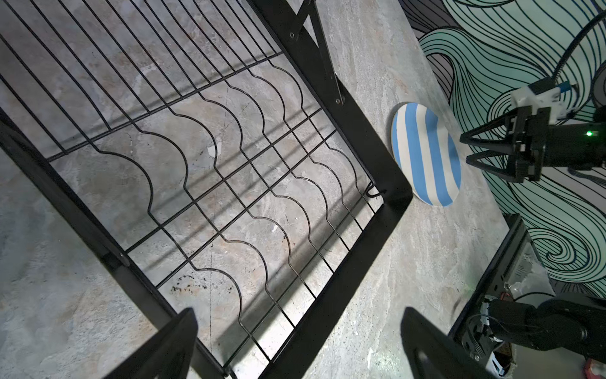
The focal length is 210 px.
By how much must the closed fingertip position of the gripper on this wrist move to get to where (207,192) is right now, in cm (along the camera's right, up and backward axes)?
(-9.1, 5.1, -11.7)

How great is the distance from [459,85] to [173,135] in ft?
2.16

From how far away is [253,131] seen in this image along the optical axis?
25.7cm

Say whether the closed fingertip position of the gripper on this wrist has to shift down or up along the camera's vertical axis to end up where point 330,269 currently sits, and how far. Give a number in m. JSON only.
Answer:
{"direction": "down", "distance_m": 0.040}

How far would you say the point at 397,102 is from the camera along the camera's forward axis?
0.42m

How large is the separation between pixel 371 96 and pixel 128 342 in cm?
45.0

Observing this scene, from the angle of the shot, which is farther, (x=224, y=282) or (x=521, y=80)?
(x=521, y=80)

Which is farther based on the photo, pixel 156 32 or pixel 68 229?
pixel 156 32

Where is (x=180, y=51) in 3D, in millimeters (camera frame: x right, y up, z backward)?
(-134, 149, -239)

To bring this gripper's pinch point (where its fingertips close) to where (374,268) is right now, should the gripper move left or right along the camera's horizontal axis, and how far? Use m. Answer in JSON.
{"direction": "right", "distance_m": 0.110}

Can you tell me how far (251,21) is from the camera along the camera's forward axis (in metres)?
0.29

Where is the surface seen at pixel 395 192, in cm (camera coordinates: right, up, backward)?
(14.0, 0.1, -30.5)

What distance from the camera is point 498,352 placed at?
39.2 cm

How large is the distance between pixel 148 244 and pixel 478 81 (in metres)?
0.72

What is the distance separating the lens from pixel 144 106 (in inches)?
8.28

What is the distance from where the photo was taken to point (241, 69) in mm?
264

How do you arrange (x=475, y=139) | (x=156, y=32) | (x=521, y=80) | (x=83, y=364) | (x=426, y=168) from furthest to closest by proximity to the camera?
(x=521, y=80), (x=426, y=168), (x=475, y=139), (x=156, y=32), (x=83, y=364)

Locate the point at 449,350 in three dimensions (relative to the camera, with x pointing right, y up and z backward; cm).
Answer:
(4.8, -4.7, -6.7)

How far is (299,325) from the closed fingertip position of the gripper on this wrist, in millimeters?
169

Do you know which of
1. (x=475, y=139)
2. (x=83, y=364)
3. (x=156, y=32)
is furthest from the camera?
(x=475, y=139)

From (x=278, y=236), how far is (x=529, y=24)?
638 millimetres

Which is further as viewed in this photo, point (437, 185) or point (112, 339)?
point (437, 185)

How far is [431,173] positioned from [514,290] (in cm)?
30.2

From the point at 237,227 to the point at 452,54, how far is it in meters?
0.65

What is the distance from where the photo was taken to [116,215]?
19.1 cm

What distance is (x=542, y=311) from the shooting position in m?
0.32

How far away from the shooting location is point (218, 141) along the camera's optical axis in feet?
0.78
